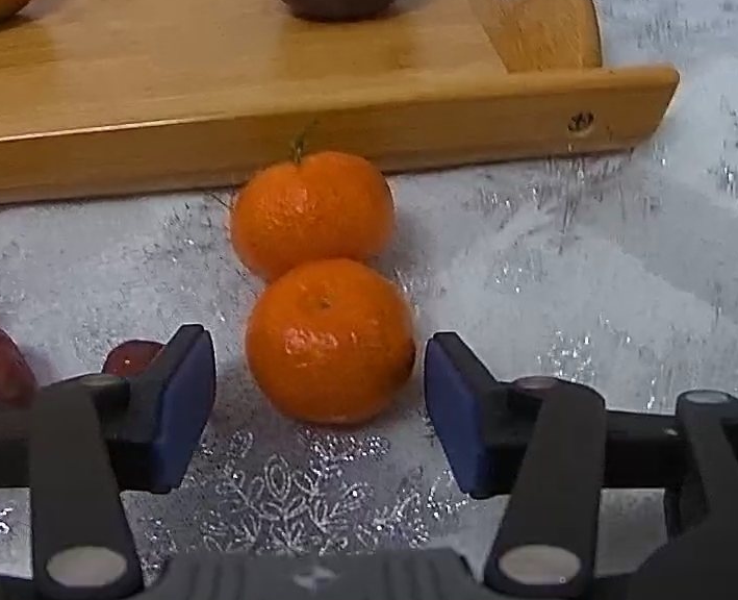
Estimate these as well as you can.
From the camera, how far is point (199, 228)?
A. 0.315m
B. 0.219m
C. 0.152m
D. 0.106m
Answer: B.
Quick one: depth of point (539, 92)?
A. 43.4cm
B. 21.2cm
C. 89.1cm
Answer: B.
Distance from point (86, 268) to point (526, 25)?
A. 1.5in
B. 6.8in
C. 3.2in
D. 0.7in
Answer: B.
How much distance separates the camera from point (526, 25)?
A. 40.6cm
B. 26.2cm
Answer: B.
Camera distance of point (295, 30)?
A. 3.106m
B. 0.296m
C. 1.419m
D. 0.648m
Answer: B.
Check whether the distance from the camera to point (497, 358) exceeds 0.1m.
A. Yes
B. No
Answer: A.
